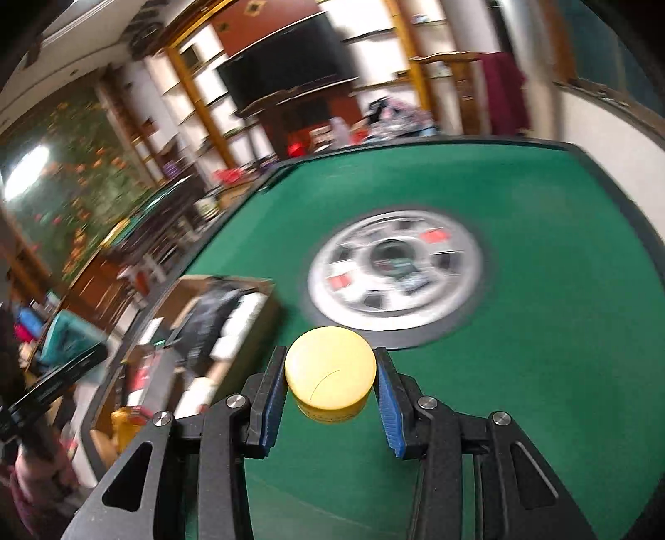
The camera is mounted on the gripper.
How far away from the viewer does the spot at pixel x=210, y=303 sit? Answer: 266 millimeters, roughly.
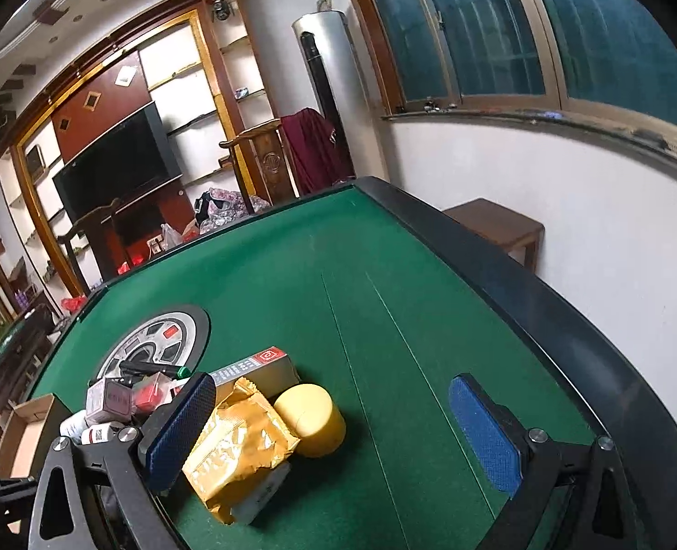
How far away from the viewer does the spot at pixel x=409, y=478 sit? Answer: 126 millimeters, roughly.
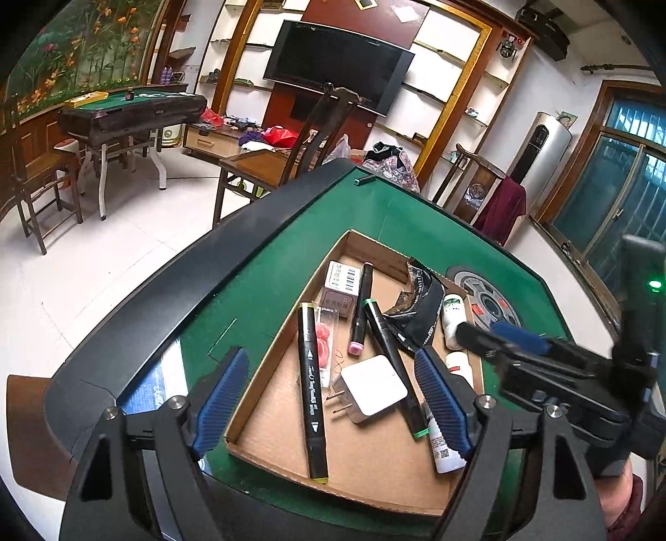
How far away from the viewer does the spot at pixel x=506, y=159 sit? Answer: 1648 millimeters, roughly.
